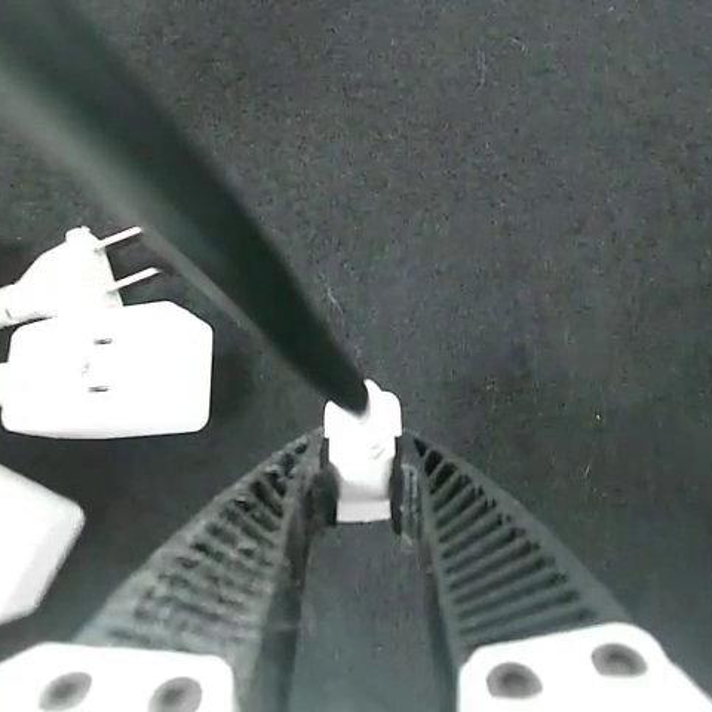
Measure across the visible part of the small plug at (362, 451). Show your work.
Physical size ≈ 1.2 cm
Edges: (328, 451), (395, 451)
Size in the image = 395 − 328 = 67 px
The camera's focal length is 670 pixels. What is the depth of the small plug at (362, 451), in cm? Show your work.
Depth = focal length × physical size / size in the image = 670 × 1.2 / 67 = 12.0 cm
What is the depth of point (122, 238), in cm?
19.4
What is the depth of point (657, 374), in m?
0.190
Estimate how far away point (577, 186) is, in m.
0.204
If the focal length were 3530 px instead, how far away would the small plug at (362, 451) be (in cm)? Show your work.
Depth = focal length × physical size / size in the image = 3530 × 1.2 / 67 = 63.2 cm
